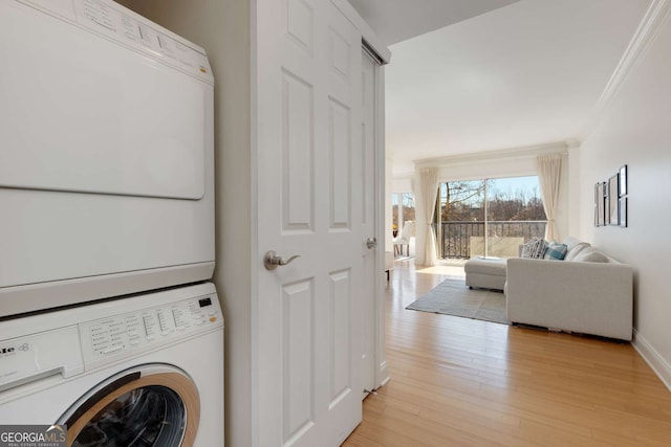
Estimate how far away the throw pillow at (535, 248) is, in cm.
443.8
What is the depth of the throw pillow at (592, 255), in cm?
304.5
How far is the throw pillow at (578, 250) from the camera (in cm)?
370.6
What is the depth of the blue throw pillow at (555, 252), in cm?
394.7
